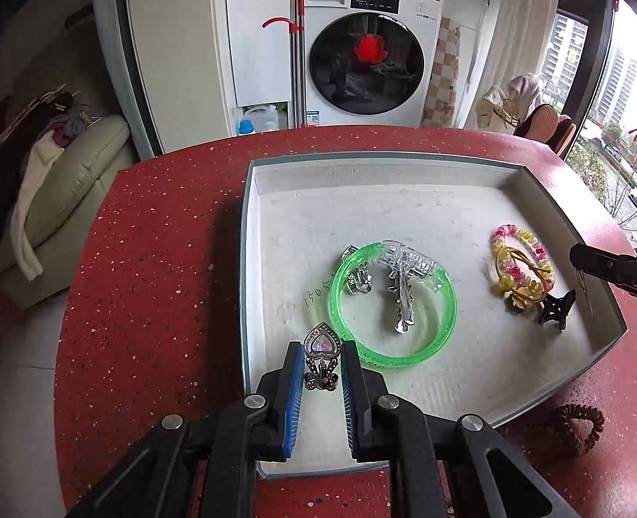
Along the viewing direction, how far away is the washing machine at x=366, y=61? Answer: 89.6 centimetres
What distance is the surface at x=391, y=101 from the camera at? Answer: 105.8 centimetres
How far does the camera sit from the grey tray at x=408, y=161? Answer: 22.2 centimetres
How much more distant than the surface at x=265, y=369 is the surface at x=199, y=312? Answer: 2.6 centimetres
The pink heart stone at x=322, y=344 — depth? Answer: 12.8 centimetres
